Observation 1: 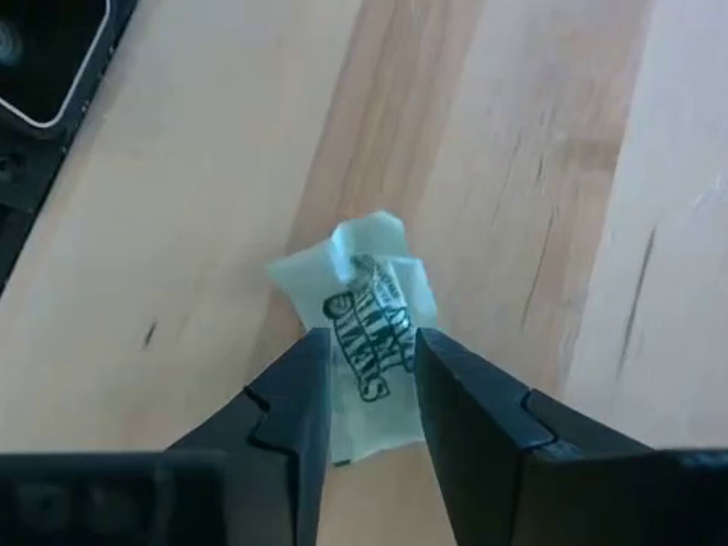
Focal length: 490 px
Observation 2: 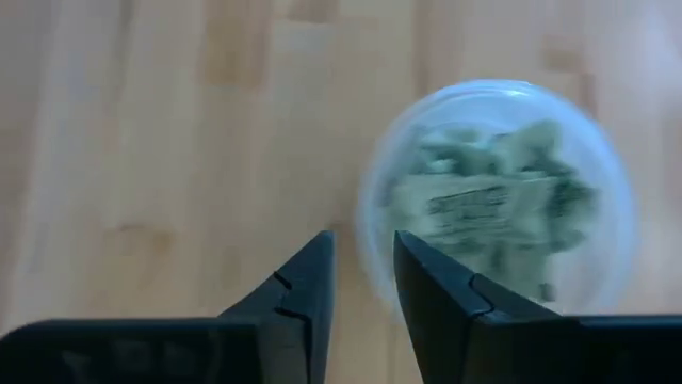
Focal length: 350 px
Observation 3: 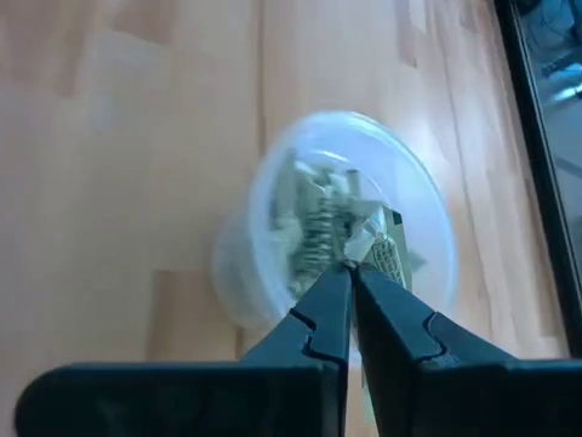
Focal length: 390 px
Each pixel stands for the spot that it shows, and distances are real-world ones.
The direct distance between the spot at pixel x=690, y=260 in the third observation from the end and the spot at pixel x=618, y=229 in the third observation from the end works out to 0.7in.
